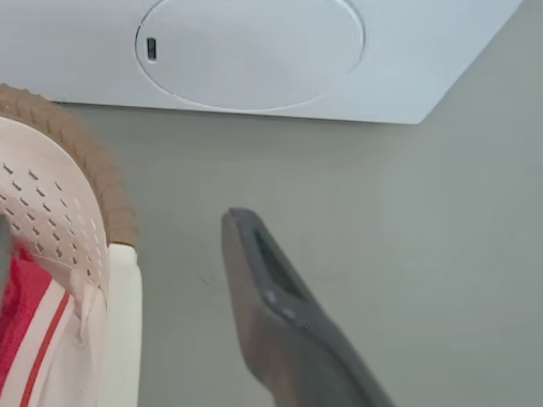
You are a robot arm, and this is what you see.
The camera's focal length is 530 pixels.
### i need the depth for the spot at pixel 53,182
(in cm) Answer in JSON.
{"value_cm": 19.5}

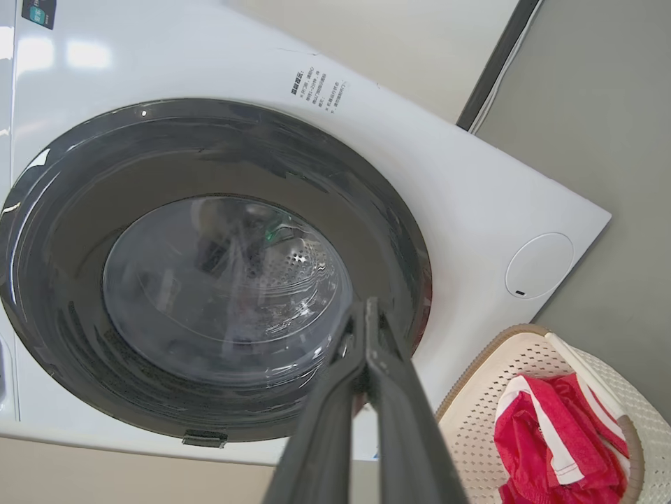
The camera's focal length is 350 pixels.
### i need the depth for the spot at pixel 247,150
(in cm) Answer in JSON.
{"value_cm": 29.8}

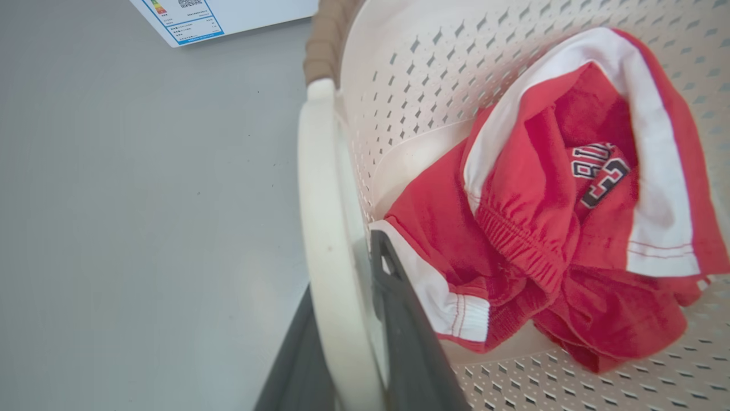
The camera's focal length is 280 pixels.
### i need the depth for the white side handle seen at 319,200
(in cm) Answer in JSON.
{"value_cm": 6.2}

